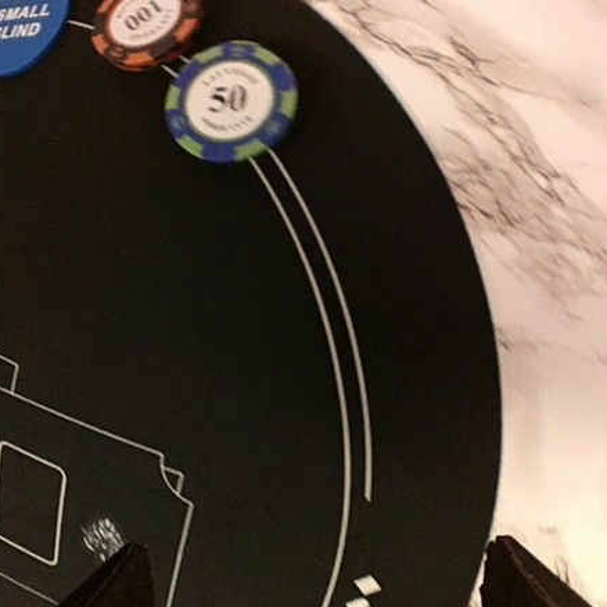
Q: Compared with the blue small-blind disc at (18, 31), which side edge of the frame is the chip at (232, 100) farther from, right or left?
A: left
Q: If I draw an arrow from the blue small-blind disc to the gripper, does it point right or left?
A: right
